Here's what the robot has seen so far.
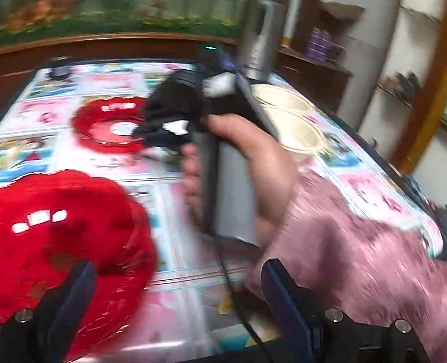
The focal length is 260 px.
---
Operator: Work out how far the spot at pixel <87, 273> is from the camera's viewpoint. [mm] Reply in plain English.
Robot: By my estimate, the spot at pixel <87, 273> is 93 millimetres from the camera.
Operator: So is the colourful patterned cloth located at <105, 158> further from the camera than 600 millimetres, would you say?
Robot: no
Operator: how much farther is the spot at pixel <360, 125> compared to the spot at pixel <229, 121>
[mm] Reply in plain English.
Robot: Subtracting the depth of the spot at pixel <229, 121> from that of the spot at pixel <360, 125> gives 1276 millimetres.
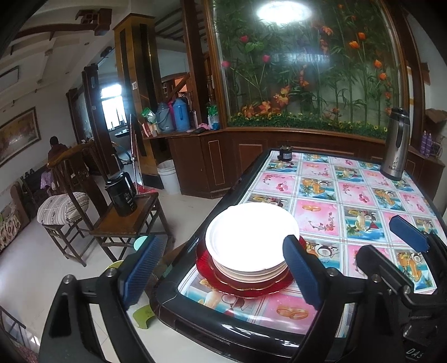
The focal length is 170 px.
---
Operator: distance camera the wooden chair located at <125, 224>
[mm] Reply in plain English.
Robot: The depth of the wooden chair located at <125, 224> is 896 millimetres.
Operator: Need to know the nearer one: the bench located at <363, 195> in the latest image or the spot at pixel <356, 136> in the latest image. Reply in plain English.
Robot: Between the spot at pixel <356, 136> in the latest image and the bench located at <363, 195> in the latest image, the nearer to the camera turns out to be the bench located at <363, 195> in the latest image.
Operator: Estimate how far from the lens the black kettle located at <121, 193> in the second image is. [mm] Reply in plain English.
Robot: The black kettle located at <121, 193> in the second image is at a depth of 928 millimetres.
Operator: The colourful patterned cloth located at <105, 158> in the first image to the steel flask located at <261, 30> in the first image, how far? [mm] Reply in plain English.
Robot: The vector from the colourful patterned cloth located at <105, 158> in the first image to the steel flask located at <261, 30> in the first image has a length of 533 millimetres.
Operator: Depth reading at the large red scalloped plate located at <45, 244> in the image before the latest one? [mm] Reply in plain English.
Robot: The large red scalloped plate located at <45, 244> in the image before the latest one has a depth from the camera of 216 millimetres.
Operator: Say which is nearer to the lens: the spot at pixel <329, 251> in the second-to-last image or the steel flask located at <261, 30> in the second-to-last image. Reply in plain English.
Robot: Of the spot at pixel <329, 251> in the second-to-last image and the steel flask located at <261, 30> in the second-to-last image, nearest the camera position is the spot at pixel <329, 251> in the second-to-last image.
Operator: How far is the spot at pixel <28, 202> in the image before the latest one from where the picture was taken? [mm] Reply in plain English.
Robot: The spot at pixel <28, 202> in the image before the latest one is at a depth of 221 millimetres.
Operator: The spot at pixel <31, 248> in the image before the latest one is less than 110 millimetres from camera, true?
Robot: no
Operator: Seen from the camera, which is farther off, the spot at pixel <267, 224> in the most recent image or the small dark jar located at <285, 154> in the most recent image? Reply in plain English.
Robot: Between the spot at pixel <267, 224> in the most recent image and the small dark jar located at <285, 154> in the most recent image, the object deeper in the scene is the small dark jar located at <285, 154> in the most recent image.
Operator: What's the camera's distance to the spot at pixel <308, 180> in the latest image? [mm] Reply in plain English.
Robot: The camera sees the spot at pixel <308, 180> in the latest image at a depth of 561 millimetres.
